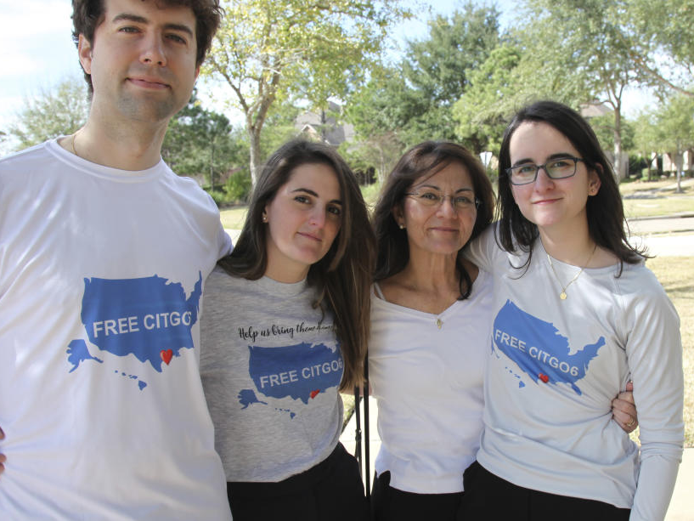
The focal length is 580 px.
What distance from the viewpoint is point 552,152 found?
211cm

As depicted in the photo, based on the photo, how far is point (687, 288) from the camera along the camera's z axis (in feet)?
29.9

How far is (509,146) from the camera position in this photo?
2.28 meters

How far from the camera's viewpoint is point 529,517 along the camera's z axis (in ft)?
6.70

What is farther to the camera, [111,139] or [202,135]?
[202,135]

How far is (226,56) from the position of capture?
1156 centimetres

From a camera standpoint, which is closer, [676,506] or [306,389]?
[306,389]

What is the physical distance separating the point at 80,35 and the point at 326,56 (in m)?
10.1

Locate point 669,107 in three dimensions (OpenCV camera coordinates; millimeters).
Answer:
(23289, -11032, 41785)

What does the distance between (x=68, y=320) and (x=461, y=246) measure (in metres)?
1.70

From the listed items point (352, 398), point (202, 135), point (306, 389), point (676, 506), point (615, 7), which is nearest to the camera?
point (306, 389)

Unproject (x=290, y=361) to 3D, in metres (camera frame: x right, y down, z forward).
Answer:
(-0.21, 0.38, 2.18)

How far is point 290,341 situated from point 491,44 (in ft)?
134

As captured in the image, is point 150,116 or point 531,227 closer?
point 150,116

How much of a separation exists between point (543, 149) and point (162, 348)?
4.90 feet

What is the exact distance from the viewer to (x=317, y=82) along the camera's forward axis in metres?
12.2

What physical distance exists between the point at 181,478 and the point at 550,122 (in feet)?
5.80

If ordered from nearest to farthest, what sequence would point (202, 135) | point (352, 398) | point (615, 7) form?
point (352, 398) < point (615, 7) < point (202, 135)

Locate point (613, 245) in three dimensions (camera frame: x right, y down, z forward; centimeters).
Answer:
(97, -6, 211)

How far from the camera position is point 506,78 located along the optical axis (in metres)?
31.8

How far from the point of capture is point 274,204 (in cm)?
238

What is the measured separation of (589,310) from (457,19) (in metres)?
41.9

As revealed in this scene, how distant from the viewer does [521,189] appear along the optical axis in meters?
2.15
